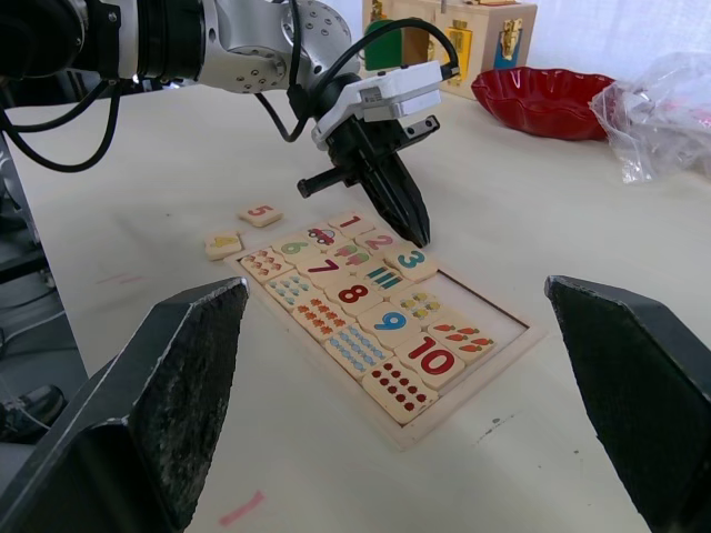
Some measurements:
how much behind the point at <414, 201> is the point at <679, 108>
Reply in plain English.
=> Looks like 11.8 cm.
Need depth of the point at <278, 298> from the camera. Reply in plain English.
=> About 30.0 cm.
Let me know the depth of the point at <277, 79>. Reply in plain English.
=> It's about 34.0 cm away.
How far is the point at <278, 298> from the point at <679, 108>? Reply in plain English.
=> It's about 47.0 cm.
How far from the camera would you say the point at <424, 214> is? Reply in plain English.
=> I'd say 34.7 cm.
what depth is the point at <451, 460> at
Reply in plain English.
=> Maybe 20.9 cm.
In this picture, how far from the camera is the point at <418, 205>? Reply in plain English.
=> Somewhere near 34.2 cm.
